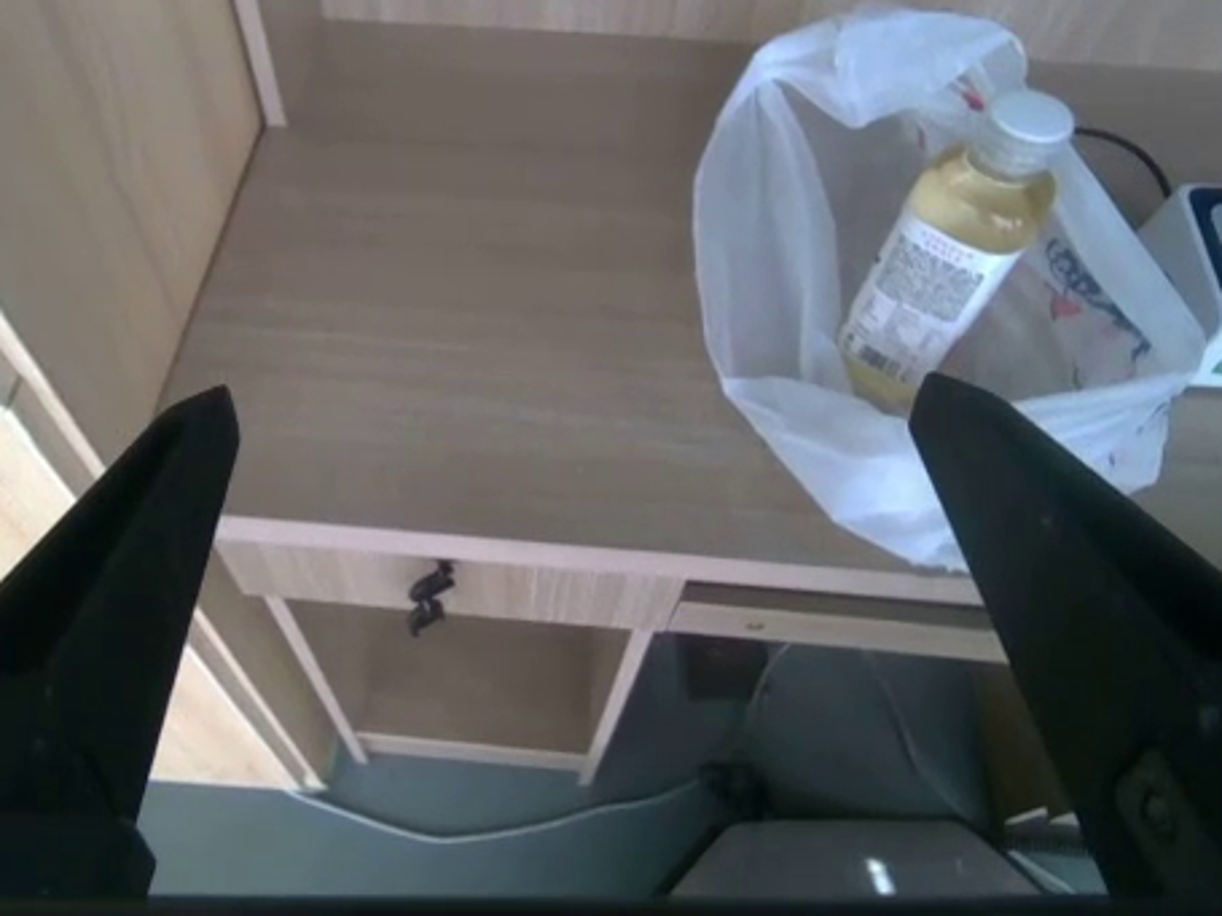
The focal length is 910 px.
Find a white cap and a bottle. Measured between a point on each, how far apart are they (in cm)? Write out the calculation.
White cap: at (1021, 132), depth ≈ 38.0 cm
Bottle: at (981, 200), depth ≈ 40.4 cm
Offset in the image plane ≈ 2.2 cm
Depth offset = 40.4 - 38.0 = 2.4 cm
Straight-line distance = sqrt(offset in the image plane^2 + depth offset^2) = sqrt(2.2^2 + 2.4^2) = 3.3 cm
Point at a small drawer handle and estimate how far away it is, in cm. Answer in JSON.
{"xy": [425, 616], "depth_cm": 51.7}
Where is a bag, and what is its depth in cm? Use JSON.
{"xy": [860, 92], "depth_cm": 51.9}
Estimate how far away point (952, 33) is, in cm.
47.9
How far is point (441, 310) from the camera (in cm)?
54.7
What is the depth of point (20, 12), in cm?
34.8
